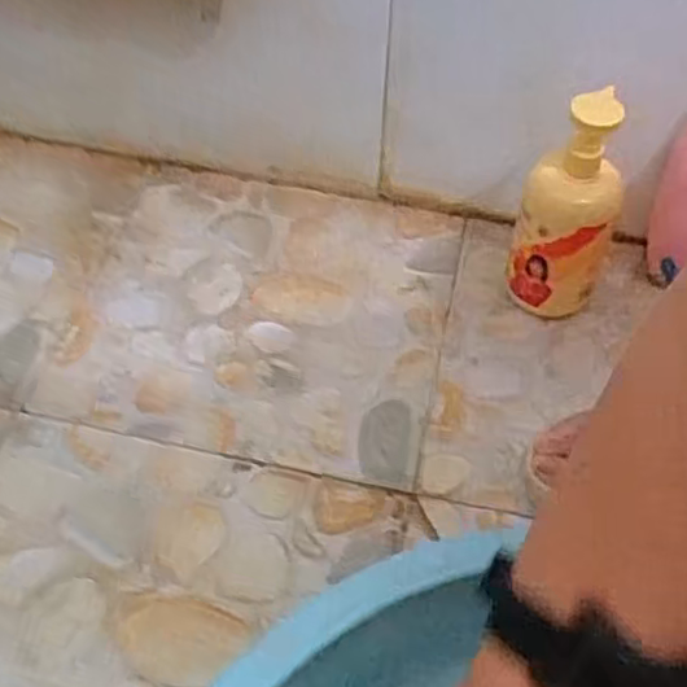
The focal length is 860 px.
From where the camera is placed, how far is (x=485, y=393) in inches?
26.63

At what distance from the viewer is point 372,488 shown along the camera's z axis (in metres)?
0.620

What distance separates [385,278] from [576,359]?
18.1cm

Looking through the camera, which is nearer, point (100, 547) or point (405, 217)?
point (100, 547)

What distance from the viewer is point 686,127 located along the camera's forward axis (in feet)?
2.163

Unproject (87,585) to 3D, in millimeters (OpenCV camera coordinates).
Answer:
(-167, 158, 563)

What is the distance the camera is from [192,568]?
57.1 cm

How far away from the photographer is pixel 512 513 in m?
0.605

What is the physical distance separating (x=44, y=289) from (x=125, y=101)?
8.25 inches

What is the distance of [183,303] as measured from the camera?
741mm

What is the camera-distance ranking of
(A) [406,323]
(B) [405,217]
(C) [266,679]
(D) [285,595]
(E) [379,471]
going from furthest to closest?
1. (B) [405,217]
2. (A) [406,323]
3. (E) [379,471]
4. (D) [285,595]
5. (C) [266,679]

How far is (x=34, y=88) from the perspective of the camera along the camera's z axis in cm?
85.0

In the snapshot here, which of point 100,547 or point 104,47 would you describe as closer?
point 100,547

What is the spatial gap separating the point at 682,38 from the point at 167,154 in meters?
0.489

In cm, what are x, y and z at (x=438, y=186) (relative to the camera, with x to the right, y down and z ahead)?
(9.3, -15.4, 83.7)

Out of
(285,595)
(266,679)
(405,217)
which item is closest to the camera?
(266,679)

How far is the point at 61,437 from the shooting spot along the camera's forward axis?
639mm

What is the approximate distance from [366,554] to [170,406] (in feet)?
0.635

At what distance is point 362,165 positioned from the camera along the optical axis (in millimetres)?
823

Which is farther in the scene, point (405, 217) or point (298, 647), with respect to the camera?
point (405, 217)

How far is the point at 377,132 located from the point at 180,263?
227mm

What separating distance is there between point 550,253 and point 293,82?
27.7 centimetres

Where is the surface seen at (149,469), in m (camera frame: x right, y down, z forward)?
(-0.141, 0.092, 0.626)
